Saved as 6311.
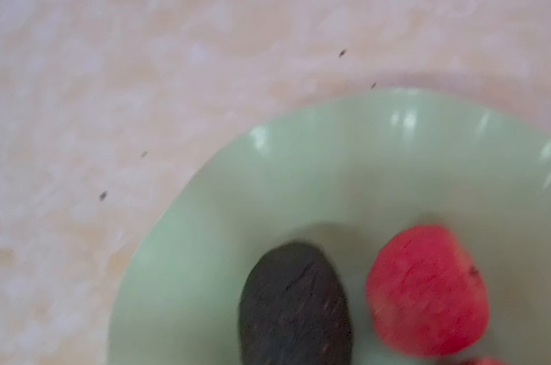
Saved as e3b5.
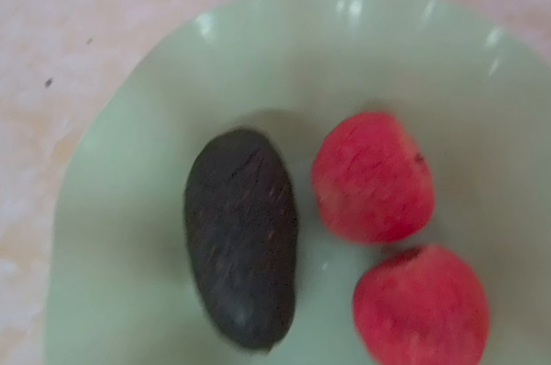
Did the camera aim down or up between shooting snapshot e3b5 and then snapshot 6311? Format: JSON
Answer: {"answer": "up"}
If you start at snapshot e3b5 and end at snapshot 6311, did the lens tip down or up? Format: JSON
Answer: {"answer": "up"}
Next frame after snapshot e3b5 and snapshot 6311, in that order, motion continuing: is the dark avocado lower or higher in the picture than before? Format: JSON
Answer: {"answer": "lower"}
